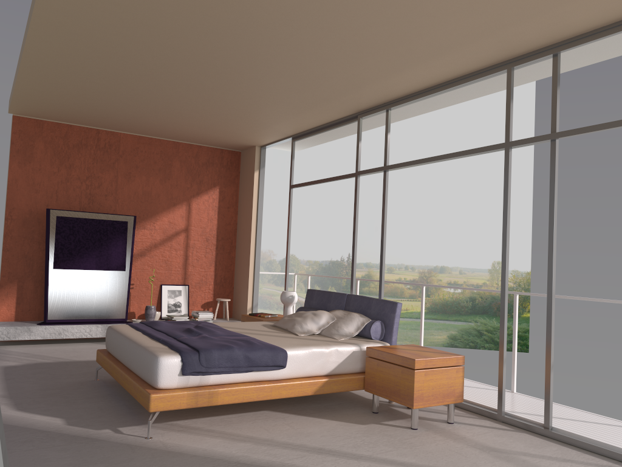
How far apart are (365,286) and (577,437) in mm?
21240

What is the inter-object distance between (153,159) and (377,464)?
21.1 ft

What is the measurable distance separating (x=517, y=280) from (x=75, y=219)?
21213 mm

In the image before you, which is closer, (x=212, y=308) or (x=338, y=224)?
(x=212, y=308)

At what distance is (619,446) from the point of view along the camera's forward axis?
3856 millimetres

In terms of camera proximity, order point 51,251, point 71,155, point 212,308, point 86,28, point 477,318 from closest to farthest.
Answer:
1. point 86,28
2. point 51,251
3. point 71,155
4. point 212,308
5. point 477,318

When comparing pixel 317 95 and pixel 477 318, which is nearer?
pixel 317 95

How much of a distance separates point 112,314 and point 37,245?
1.44m

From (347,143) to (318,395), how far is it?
2148 cm

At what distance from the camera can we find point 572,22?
4.01 metres

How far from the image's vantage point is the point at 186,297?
8.76 meters

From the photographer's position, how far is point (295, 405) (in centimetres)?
482

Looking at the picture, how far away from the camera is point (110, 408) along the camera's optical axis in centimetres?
446

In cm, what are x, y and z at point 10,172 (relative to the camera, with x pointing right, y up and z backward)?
(-419, 84, -751)

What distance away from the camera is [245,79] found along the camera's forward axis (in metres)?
5.63

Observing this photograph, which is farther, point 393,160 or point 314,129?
point 393,160

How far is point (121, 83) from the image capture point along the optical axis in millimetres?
5940

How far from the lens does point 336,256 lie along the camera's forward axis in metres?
25.6

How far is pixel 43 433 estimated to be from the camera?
149 inches

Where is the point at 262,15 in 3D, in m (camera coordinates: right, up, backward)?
(-0.38, 1.67, -4.14)

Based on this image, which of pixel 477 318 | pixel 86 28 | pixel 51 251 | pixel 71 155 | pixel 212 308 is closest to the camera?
pixel 86 28

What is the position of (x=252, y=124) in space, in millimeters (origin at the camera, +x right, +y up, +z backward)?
(-810, 1514, -7522)

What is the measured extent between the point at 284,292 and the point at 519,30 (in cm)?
397
